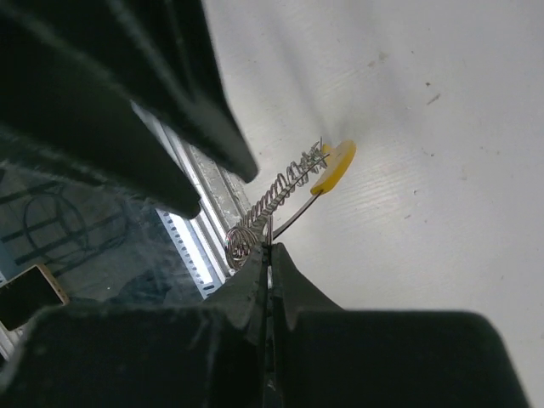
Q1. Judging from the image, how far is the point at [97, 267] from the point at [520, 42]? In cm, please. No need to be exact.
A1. Somewhere around 59 centimeters.

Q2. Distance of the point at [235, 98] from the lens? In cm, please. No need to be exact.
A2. The camera is 38 centimeters from the point at [235, 98].

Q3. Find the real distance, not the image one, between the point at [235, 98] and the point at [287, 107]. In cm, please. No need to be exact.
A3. roughly 6 centimeters

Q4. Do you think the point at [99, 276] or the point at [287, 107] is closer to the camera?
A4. The point at [287, 107], it seems.

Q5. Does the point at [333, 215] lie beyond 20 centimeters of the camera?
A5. Yes.

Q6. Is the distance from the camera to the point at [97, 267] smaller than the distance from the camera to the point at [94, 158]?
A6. No.

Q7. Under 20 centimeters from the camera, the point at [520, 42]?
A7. No.

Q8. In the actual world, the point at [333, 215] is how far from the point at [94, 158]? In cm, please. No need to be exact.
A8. Around 32 centimeters, point to point.

